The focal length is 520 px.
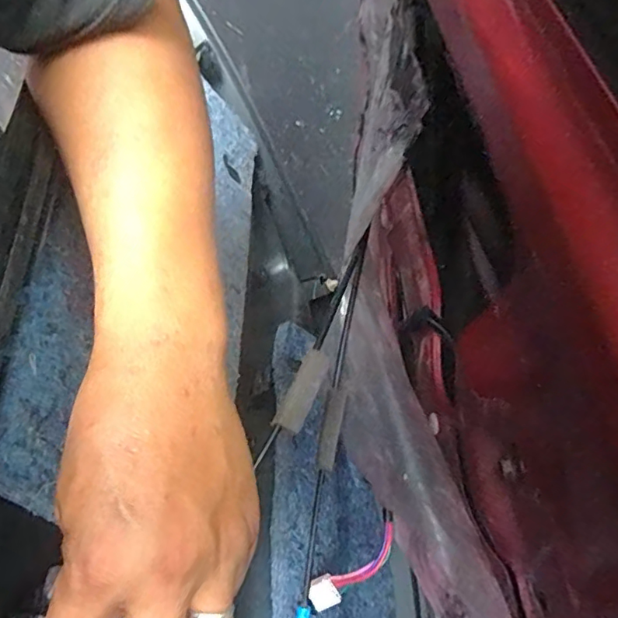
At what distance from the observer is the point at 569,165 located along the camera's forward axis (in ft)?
0.553

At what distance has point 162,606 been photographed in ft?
0.567

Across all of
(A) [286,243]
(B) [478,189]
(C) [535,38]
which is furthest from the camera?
(A) [286,243]

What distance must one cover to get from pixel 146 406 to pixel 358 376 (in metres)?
0.157

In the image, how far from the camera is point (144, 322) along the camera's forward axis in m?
0.218

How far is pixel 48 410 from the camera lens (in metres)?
0.274

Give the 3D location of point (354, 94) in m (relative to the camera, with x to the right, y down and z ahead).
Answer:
(0.076, -0.388, 1.035)

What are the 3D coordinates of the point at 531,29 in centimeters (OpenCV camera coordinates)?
(6.7, -8.4, 18.2)

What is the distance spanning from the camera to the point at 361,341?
0.336m

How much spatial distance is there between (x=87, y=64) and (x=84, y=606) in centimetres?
24.4

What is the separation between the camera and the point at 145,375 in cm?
20.8

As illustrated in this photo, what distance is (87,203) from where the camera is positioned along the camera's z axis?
9.99 inches

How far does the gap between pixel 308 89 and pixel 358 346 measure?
2.781ft

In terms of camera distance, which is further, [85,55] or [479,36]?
[85,55]

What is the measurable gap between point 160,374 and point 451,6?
19.1 centimetres

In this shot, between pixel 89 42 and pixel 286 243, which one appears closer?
pixel 89 42

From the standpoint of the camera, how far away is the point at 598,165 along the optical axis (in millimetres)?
158

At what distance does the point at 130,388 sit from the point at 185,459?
1.46 inches

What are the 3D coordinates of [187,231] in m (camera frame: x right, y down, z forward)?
(-0.059, -0.036, 0.250)

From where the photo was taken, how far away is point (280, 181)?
70.2 cm

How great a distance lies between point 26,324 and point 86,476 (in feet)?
0.433

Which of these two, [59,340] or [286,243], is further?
[286,243]

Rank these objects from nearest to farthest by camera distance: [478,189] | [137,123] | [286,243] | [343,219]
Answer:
[137,123] < [478,189] < [286,243] < [343,219]
